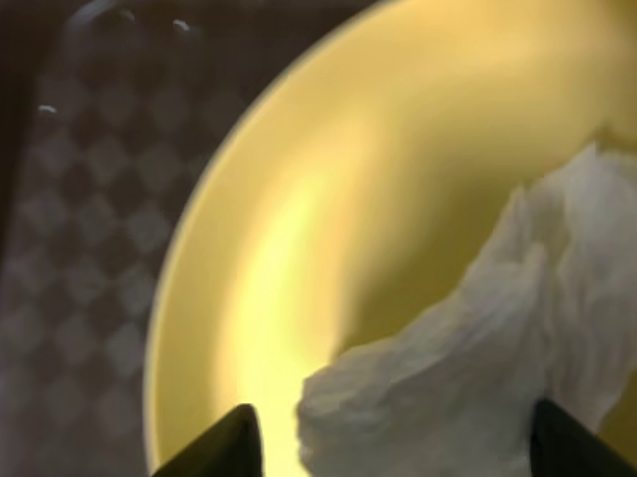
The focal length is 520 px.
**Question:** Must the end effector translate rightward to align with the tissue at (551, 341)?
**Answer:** Yes.

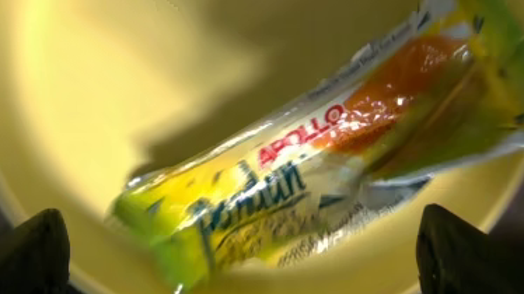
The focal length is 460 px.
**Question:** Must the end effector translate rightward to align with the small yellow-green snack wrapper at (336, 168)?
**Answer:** Yes.

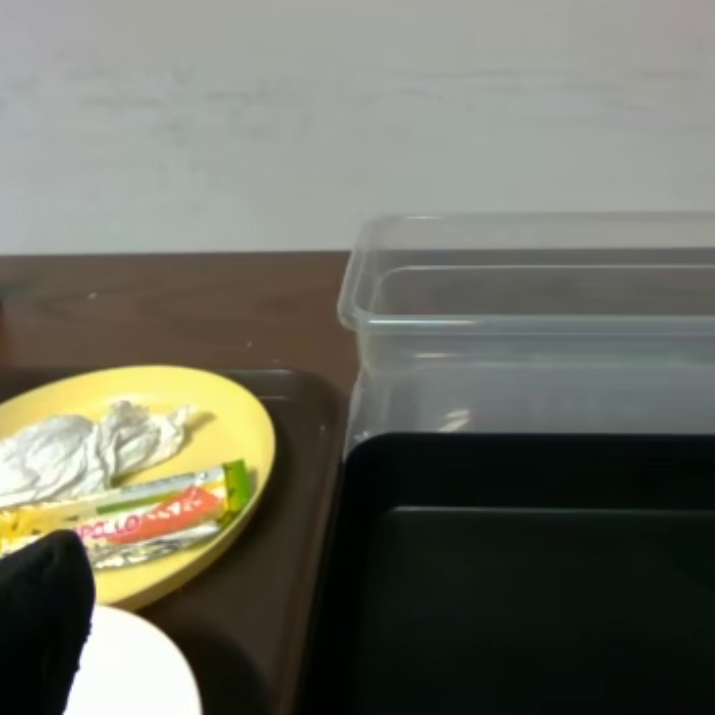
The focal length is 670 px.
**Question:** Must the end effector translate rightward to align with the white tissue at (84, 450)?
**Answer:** No.

